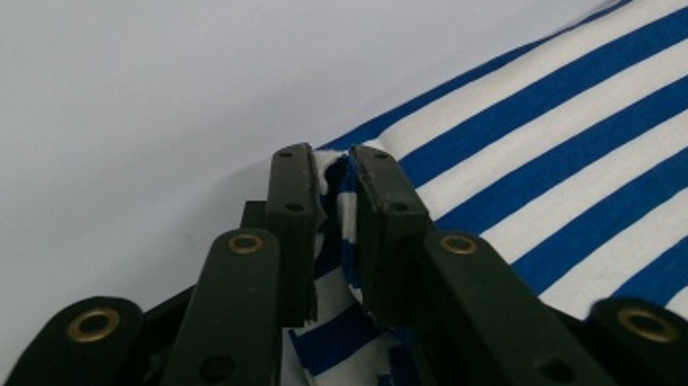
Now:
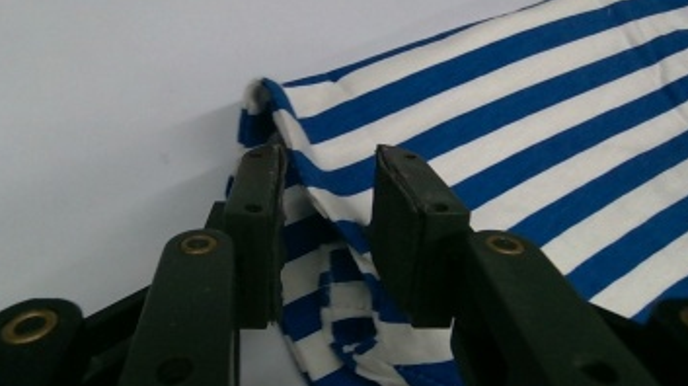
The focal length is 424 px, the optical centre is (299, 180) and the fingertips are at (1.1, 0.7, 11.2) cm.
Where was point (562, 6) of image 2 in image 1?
[646, 8]
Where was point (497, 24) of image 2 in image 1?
[566, 41]
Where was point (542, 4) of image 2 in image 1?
[620, 8]
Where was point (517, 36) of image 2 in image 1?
[593, 54]
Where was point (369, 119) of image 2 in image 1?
[418, 183]
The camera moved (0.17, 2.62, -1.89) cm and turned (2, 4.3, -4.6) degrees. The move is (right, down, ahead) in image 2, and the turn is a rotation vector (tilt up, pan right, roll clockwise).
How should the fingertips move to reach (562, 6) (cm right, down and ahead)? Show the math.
Match in image 1: (646, 8)
Lens distortion: small
With the camera's turn undone = (646, 8) rotated by (-2, -4.3, 4.6) degrees = (603, 59)
Shift in y = 59 − 6 = 53 px
Pixels from centre = 59 − 180 = -121 px
Depth = (focal length × move down − pixels from centre × move ahead) / shift = (424 × 2.62 − (-121) × (-1.89)) / 53 = (1110.88 − 228.69) / 53 = 882.19 / 53 = 16.6 cm
Right of the camera = (x − centre x) × depth / focal length = (562 − 299) × 16.6 / 424 = 10.3 cm
Down from the camera = (y − centre y) × depth / focal length = (6 − 180) × 16.6 / 424 = -6.8 cm
Offset = (right, down, depth) − fingertips = (10.3, -6.8, 16.6) − (1.1, 0.7, 11.2) = (9.2, -7.5, 5.4) cm
Is that point where the fingertips would close? no
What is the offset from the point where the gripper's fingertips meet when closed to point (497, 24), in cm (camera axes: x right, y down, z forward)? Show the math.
Match in image 1: (566, 41)
Lens distortion: small
With the camera's turn undone = (566, 41) rotated by (-2, -4.3, 4.6) degrees = (530, 82)
Shift in y = 82 − 24 = 58 px
Pixels from centre = 82 − 180 = -98 px
Depth = (focal length × move down − pixels from centre × move ahead) / shift = (424 × 2.62 − (-98) × (-1.89)) / 58 = (1110.88 − 185.22) / 58 = 925.66 / 58 = 16.0 cm
Right of the camera = (x − centre x) × depth / focal length = (497 − 299) × 16.0 / 424 = 7.5 cm
Down from the camera = (y − centre y) × depth / focal length = (24 − 180) × 16.0 / 424 = -5.9 cm
Offset = (right, down, depth) − fingertips = (7.5, -5.9, 16.0) − (1.1, 0.7, 11.2) = (6.4, -6.6, 4.8) cm
Is that point where the fingertips would close? no
